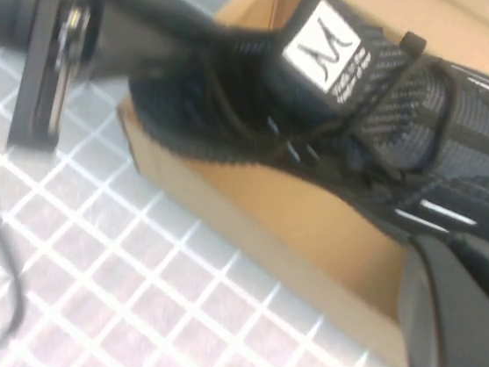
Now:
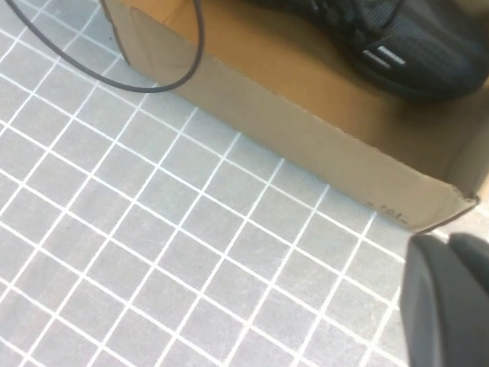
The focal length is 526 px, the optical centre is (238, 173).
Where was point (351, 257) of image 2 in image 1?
out of view
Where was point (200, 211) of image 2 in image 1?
[189, 329]
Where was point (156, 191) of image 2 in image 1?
[146, 304]
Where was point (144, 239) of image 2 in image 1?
[128, 354]
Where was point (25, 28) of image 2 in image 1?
hidden
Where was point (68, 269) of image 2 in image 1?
out of view
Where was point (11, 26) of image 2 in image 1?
hidden
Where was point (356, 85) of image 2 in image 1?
[359, 215]
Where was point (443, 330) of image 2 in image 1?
on the gripper
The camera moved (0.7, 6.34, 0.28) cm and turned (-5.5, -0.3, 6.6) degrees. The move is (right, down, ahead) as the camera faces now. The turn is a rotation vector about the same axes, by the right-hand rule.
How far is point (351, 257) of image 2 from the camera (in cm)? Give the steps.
In image 1: out of view, so can't triangulate
Depth by eye ≈ 46.6 cm
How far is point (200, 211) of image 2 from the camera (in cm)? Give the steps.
In image 1: (189, 329)
Lens distortion: small
Corrected for the turn = (189, 329) rotated by (5.5, 0.3, -6.6) degrees = (208, 280)
Parallax in y = 280 − 211 = 69 px
Pixels from centre = 280 − 173 = 107 px
Depth = (focal length × move down − pixels from centre × move ahead) ÷ parallax = (526 × 6.34 − 107 × 0.28) ÷ 69 = (3334.84 − 29.96) ÷ 69 = 3304.88 ÷ 69 = 47.9 cm
